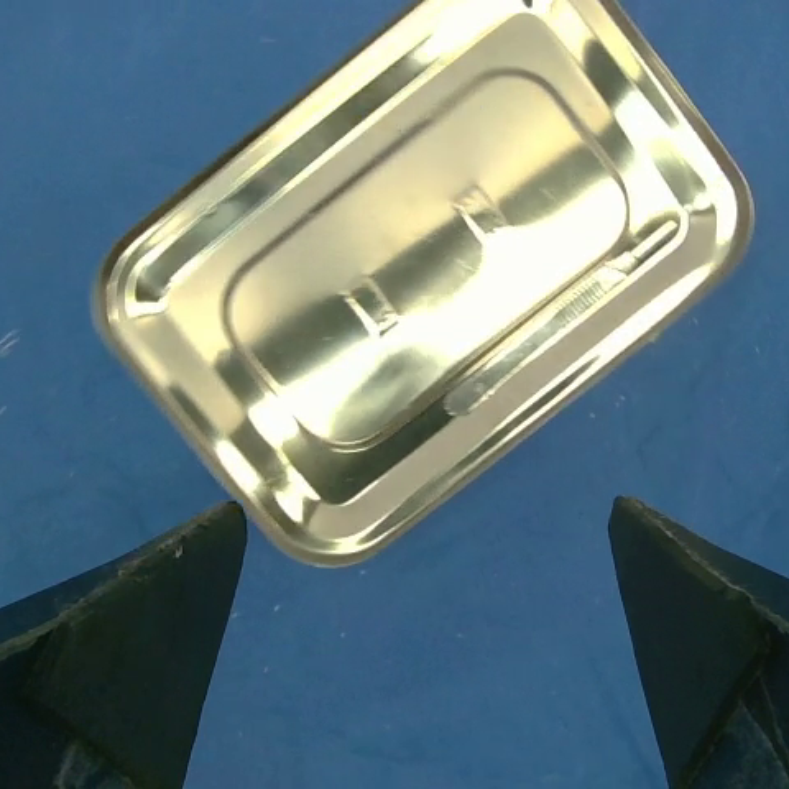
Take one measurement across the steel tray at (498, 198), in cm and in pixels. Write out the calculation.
Real size ≈ 25.2 cm
Opposite edges: (191, 442), (663, 67)
Apparent size = √((663 - 191)² + (442 - 67)²) = 603 px
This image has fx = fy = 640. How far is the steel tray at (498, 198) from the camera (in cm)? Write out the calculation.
Depth = focal length × real size / apparent size = 640 × 25.2 / 603 = 26.7 cm
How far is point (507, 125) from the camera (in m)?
0.27
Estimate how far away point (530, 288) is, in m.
0.27
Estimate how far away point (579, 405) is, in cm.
27.5
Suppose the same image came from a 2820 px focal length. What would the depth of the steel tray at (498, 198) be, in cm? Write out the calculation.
Depth = focal length × real size / apparent size = 2820 × 25.2 / 603 = 117.9 cm
